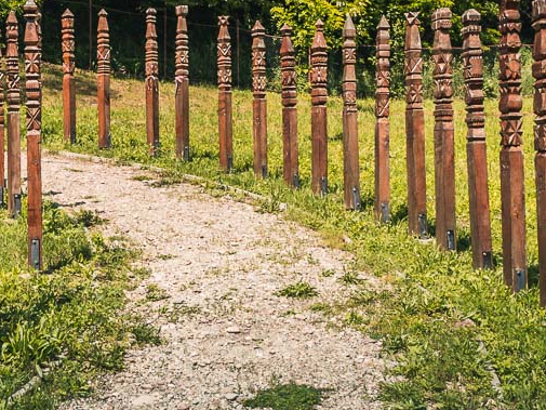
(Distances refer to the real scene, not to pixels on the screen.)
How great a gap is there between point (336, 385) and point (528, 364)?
1.12m

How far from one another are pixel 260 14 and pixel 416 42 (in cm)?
2157

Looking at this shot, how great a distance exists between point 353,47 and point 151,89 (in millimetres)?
3500

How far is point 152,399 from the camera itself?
473 centimetres

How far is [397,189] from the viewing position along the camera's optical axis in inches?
418

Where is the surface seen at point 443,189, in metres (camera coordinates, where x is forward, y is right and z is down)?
(7.21, 1.44, -0.13)

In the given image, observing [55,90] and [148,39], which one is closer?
[148,39]

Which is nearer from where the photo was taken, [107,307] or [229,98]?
[107,307]

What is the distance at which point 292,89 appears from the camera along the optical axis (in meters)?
9.60

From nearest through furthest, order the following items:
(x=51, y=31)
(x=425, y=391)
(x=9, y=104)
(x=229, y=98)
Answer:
(x=425, y=391) < (x=9, y=104) < (x=229, y=98) < (x=51, y=31)

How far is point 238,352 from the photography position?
214 inches

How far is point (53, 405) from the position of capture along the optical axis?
14.7 feet

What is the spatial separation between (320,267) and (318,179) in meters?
2.60

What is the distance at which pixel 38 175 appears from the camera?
23.1 ft

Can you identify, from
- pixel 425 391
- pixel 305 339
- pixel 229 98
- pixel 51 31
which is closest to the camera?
pixel 425 391

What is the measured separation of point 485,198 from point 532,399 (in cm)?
241

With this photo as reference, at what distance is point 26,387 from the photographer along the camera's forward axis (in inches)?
185

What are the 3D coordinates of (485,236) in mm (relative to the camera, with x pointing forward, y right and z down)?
(6769, 1677, 246)

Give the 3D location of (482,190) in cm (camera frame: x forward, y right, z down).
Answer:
(661, 162, -11)

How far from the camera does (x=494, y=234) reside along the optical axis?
8530 mm

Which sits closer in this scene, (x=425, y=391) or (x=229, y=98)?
(x=425, y=391)

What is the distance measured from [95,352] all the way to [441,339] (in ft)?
7.17

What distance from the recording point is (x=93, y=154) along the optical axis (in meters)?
12.1
